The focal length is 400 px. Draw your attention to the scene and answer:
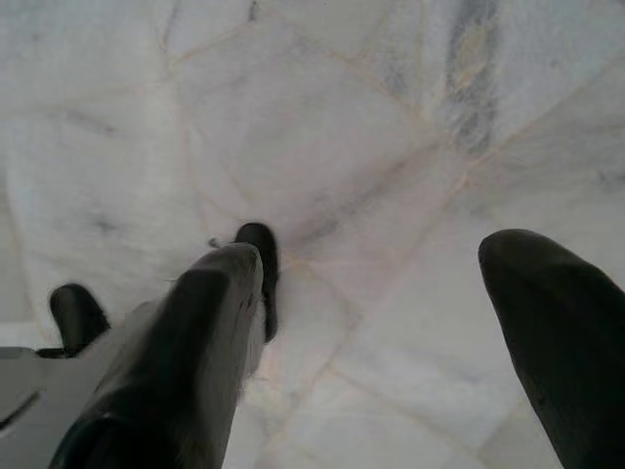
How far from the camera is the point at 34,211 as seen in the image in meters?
0.65

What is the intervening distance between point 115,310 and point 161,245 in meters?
0.14

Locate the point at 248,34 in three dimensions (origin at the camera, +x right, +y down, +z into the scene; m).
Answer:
(-0.093, -0.292, 0.597)

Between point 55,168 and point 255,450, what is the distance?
580mm

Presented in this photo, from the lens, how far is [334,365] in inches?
25.78

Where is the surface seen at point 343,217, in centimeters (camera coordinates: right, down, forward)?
(5.1, -1.7, 62.6)

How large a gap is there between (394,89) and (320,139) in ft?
0.44

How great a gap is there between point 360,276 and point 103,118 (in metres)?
0.48

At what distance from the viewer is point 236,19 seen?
59.4 centimetres

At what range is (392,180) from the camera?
617mm

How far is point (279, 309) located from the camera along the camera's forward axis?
2.128ft

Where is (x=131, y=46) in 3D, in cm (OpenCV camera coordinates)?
(-27.5, -27.9, 60.8)

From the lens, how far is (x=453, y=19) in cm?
58.9

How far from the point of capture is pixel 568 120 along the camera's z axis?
0.60 meters

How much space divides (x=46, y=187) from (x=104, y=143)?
4.89 inches

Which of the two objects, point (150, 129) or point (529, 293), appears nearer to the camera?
point (529, 293)

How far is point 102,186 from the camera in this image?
642 millimetres

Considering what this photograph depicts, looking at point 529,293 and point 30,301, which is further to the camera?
point 30,301

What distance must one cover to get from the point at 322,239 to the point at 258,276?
515mm

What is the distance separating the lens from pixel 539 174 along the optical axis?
61.0 centimetres
